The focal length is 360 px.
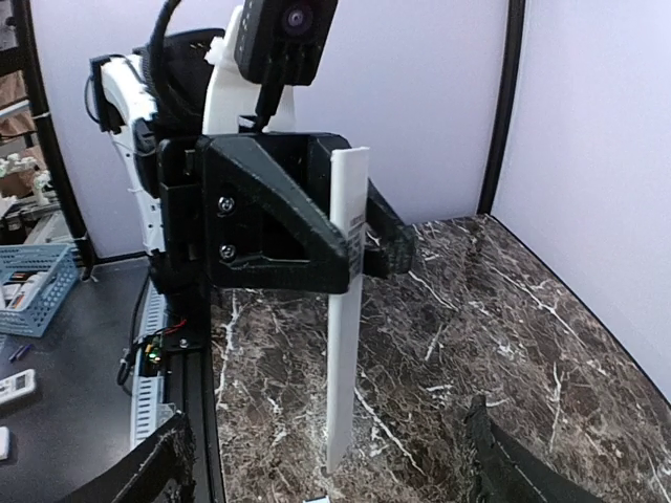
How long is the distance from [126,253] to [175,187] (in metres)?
0.703

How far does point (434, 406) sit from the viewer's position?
1.500 feet

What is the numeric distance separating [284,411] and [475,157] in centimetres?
74.9

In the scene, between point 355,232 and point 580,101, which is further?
point 580,101

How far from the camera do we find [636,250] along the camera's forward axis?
1.593ft

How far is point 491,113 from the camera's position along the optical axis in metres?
0.789

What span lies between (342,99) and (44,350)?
0.757 meters

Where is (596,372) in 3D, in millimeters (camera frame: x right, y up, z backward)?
(460, -205, -469)

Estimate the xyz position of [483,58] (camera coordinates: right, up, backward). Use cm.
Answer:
(36.9, 45.3, -70.0)

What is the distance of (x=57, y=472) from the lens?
333 mm

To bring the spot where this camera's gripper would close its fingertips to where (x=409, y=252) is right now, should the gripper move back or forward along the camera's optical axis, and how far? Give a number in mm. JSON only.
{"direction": "forward", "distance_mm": 30}

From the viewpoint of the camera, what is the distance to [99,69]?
0.362 metres

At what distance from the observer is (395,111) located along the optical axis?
2.377ft

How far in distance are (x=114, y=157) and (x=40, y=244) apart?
0.276m

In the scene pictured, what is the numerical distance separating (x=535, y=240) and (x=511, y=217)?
104mm

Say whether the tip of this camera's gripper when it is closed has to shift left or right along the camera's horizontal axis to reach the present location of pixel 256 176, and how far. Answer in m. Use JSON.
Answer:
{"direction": "left", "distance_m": 0.025}

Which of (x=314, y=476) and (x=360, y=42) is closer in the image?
(x=314, y=476)

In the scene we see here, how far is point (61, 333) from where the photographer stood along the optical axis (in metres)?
0.538

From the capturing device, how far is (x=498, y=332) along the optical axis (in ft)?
1.833

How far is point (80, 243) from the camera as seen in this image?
26.03 inches

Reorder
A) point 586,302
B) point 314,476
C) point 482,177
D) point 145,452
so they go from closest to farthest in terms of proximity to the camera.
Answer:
1. point 145,452
2. point 314,476
3. point 586,302
4. point 482,177

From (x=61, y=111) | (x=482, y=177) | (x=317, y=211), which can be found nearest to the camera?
(x=317, y=211)

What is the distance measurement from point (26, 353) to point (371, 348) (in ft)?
2.079

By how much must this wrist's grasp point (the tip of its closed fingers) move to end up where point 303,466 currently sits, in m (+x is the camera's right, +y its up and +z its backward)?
(-0.028, -0.213, -0.296)

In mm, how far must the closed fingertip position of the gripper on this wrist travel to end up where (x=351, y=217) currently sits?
69

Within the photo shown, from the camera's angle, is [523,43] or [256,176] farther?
[523,43]

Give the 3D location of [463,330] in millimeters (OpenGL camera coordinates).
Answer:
(234, -133, -569)
